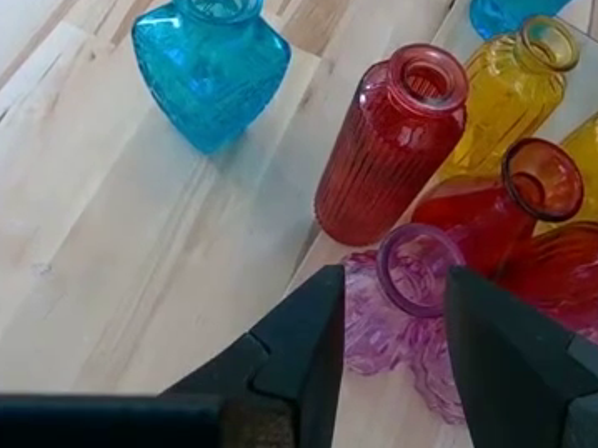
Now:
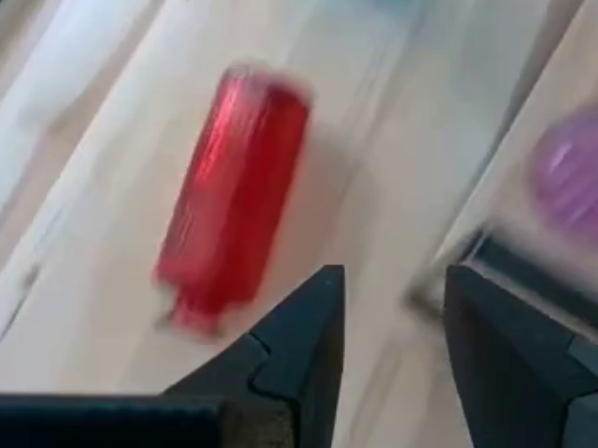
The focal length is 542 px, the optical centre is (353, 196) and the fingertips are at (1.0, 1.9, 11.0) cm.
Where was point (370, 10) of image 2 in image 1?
[187, 147]
